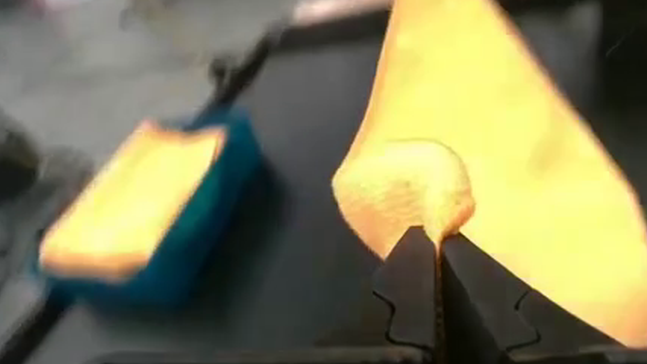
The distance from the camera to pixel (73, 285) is 57.9 cm.
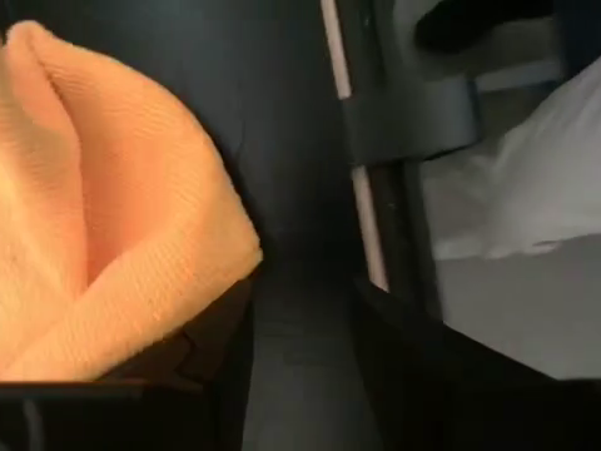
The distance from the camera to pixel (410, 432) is 7.3 cm.
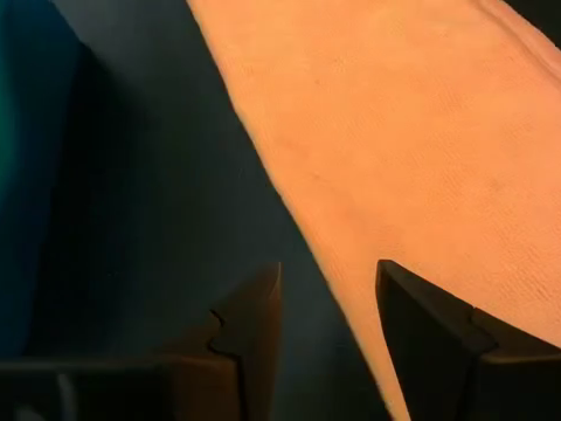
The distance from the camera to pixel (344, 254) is 16.9 cm.
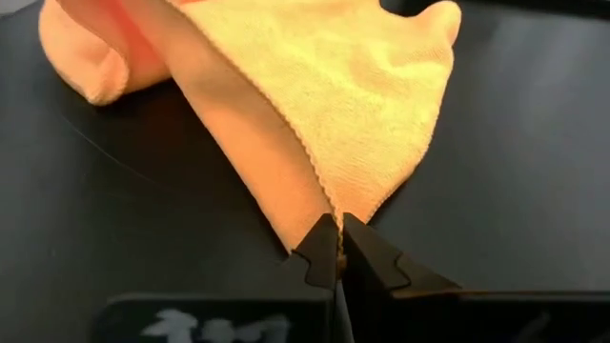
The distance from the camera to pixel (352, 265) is 8.2 cm.
